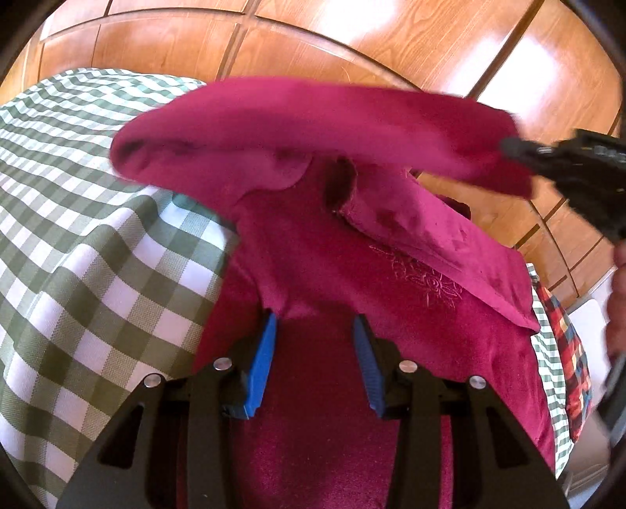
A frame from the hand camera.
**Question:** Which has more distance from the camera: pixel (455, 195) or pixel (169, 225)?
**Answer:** pixel (455, 195)

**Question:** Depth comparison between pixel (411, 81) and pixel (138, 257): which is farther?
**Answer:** pixel (411, 81)

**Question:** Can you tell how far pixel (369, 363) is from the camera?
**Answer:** roughly 0.086 m

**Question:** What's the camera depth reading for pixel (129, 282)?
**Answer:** roughly 0.087 m

